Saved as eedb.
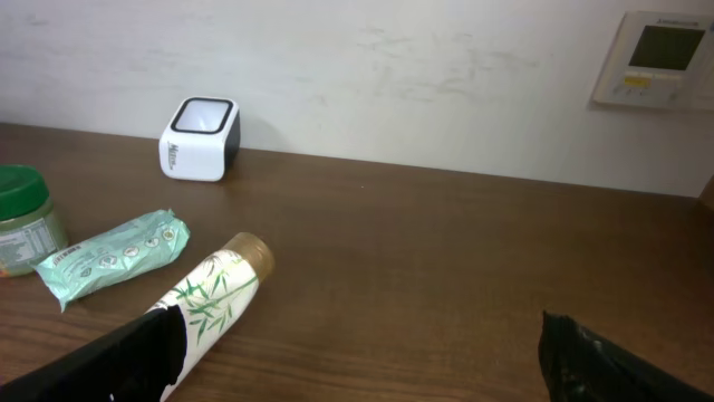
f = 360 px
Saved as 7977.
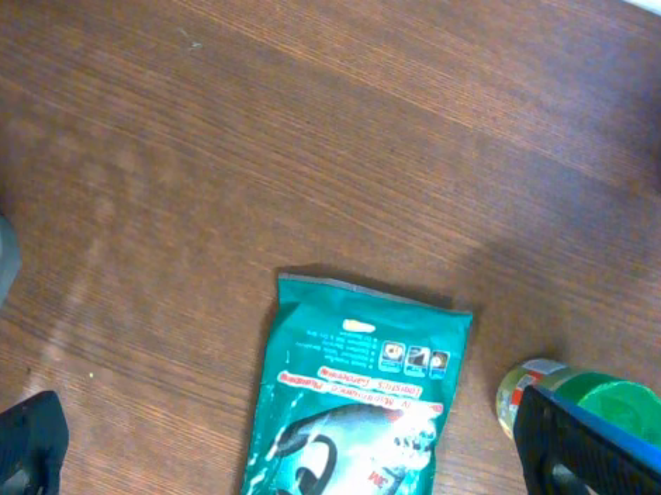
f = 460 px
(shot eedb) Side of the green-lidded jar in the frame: left.
